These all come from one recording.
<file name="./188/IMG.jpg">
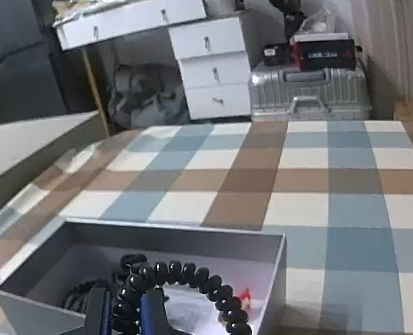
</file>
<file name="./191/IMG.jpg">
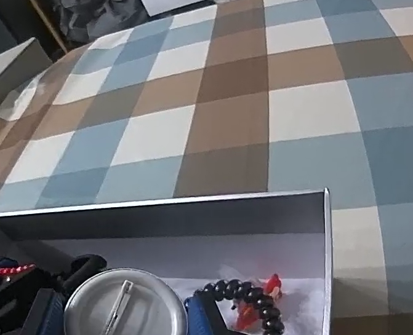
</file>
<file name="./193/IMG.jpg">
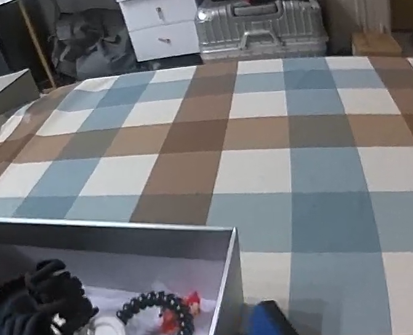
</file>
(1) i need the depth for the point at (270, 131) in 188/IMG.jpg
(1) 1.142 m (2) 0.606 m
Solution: (2) 0.606 m
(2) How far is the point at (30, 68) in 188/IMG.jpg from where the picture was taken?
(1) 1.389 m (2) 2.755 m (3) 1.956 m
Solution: (3) 1.956 m
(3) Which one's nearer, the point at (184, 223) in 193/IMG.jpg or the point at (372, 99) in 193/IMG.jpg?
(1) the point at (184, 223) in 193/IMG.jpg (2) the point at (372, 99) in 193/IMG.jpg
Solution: (1) the point at (184, 223) in 193/IMG.jpg
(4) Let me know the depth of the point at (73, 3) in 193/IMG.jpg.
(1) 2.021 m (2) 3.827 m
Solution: (1) 2.021 m
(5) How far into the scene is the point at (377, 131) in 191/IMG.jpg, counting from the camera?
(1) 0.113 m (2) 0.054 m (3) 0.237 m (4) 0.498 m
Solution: (3) 0.237 m
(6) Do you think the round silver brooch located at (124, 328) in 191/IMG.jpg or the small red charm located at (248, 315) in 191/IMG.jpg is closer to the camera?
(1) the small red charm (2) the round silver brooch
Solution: (2) the round silver brooch
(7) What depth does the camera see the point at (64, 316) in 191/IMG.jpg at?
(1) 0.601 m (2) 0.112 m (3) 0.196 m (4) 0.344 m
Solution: (2) 0.112 m
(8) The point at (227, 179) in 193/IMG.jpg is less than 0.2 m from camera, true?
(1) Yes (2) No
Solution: (2) No
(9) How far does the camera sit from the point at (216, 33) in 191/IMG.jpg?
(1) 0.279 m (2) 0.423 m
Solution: (2) 0.423 m
